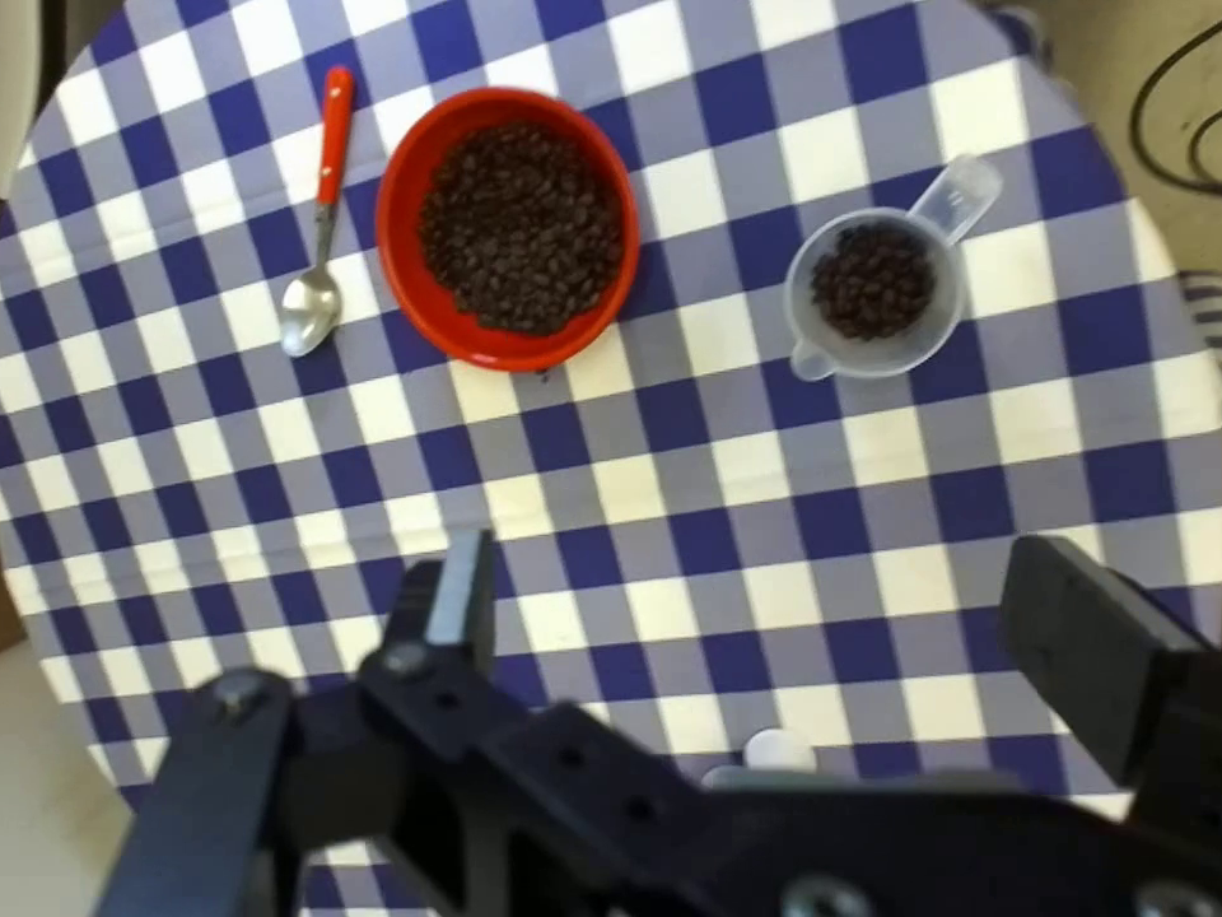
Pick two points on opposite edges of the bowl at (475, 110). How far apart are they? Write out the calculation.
True span ~ 15.7 cm
Edges: (507, 89), (507, 369)
Apparent span = 369 - 89 = 280 px
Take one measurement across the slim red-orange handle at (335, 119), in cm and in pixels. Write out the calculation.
True span ~ 8.6 cm
Edges: (326, 203), (341, 67)
Apparent span = sqrt((341 - 326)**2 + (203 - 67)**2) = 137 px
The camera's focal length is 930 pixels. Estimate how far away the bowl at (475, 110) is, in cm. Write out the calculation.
Depth = focal length * true span / apparent span = 930 * 15.7 / 280 = 52.1 cm
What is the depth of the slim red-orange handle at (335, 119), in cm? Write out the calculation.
Depth = focal length * true span / apparent span = 930 * 8.6 / 137 = 58.4 cm
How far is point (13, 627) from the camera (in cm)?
146.5
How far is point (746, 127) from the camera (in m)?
0.53
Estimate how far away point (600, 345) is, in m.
0.59
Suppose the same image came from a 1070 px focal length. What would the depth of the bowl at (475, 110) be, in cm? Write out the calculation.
Depth = focal length * true span / apparent span = 1070 * 15.7 / 280 = 60.0 cm
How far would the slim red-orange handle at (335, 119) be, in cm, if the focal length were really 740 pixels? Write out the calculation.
Depth = focal length * true span / apparent span = 740 * 8.6 / 137 = 46.5 cm
